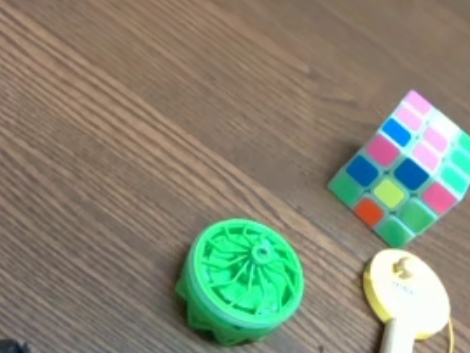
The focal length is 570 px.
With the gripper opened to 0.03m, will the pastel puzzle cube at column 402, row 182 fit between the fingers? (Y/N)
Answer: N
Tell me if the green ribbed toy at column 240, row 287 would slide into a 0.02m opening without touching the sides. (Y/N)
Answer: N
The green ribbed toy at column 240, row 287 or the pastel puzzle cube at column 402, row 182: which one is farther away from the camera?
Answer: Of the green ribbed toy at column 240, row 287 and the pastel puzzle cube at column 402, row 182, the one farther from the camera is the pastel puzzle cube.
